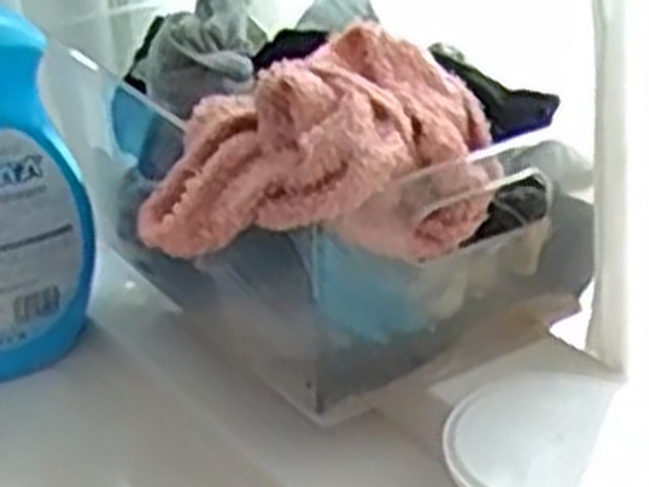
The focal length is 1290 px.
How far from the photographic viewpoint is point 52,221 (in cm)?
78.6

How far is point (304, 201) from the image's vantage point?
59.2 centimetres

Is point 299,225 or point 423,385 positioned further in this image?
point 423,385

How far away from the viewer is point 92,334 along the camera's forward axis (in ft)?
2.831

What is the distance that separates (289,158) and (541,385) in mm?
205

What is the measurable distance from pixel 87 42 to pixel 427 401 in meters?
0.383

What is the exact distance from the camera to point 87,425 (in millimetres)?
862

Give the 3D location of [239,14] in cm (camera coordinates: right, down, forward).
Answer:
(-5.1, -13.7, 78.3)

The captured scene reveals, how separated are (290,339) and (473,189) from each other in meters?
0.126

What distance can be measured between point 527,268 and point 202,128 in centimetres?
20.0

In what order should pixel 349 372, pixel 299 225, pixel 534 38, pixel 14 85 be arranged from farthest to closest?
1. pixel 534 38
2. pixel 14 85
3. pixel 349 372
4. pixel 299 225

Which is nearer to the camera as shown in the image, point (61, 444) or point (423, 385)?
point (423, 385)

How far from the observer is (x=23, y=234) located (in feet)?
2.551

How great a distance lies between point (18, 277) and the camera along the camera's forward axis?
0.784 meters

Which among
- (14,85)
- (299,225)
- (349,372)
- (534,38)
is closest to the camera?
(299,225)

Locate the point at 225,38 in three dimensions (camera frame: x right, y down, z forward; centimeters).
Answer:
(-5.8, -12.1, 77.2)

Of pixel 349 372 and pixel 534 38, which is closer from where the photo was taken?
pixel 349 372

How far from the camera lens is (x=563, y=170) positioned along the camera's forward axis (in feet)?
2.390

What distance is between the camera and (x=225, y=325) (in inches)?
28.93

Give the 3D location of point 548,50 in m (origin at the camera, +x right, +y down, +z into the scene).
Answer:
(0.187, -0.161, 1.075)

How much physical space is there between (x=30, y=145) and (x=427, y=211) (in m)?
0.254

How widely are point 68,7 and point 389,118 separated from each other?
37.2cm

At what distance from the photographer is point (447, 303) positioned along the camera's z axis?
2.331 ft
